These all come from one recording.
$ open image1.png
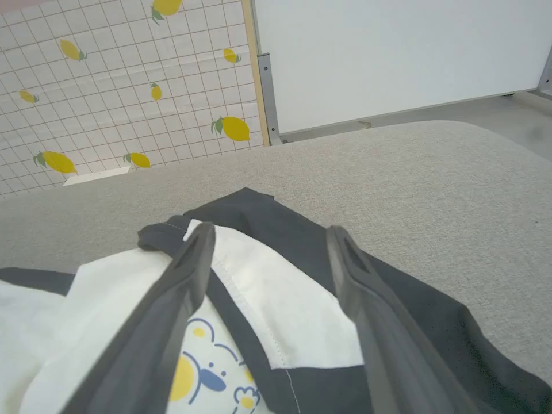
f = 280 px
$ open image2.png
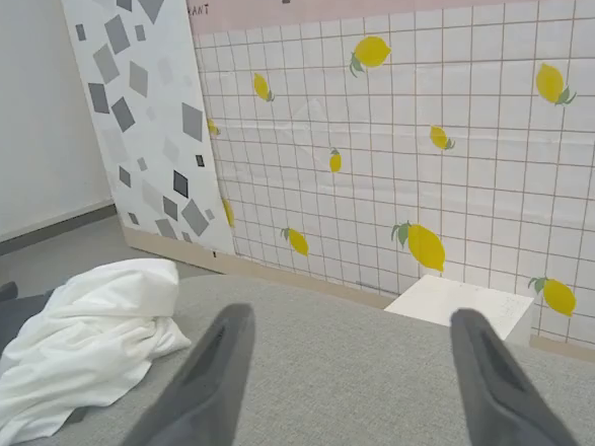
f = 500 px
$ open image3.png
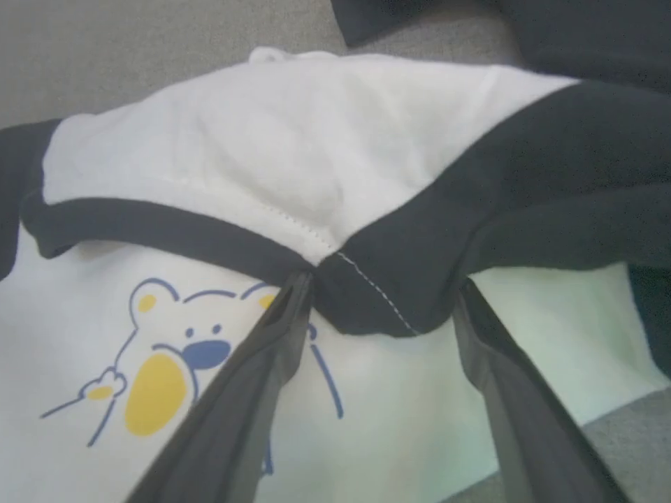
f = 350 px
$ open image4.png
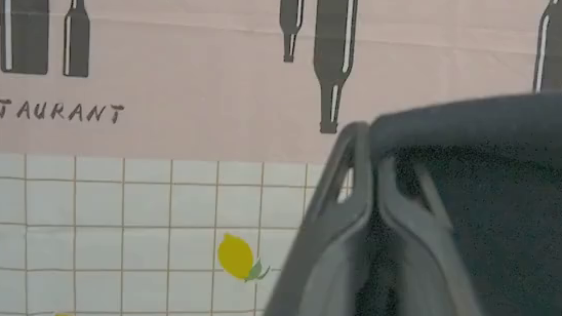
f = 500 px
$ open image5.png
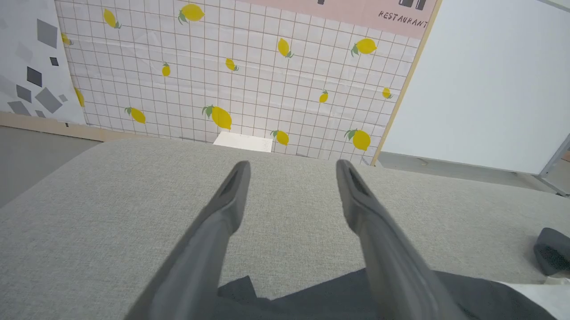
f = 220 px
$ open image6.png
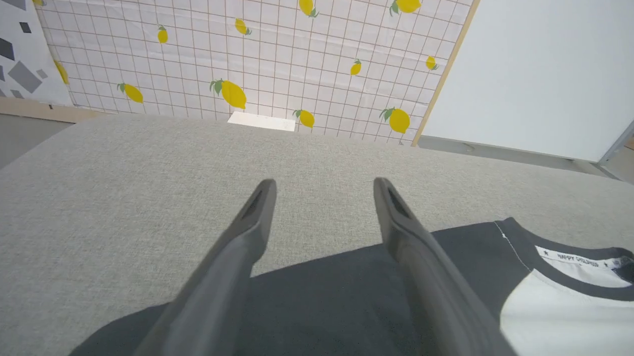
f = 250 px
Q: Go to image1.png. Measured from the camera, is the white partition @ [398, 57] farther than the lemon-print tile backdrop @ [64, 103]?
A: Yes.
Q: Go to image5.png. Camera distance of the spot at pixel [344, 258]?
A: 22.0cm, roughly.
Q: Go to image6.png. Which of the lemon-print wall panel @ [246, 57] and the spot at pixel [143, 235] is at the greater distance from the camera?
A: The lemon-print wall panel @ [246, 57] lies farther out.
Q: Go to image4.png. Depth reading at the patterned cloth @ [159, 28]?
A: Roughly 54.4cm from the viewpoint.
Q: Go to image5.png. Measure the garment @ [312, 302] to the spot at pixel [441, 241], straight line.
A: They're about 19.1cm apart.
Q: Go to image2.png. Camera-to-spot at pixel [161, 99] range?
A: Somewhere near 131.4cm.
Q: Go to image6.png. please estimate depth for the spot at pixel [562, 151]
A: 118.7cm from the camera.
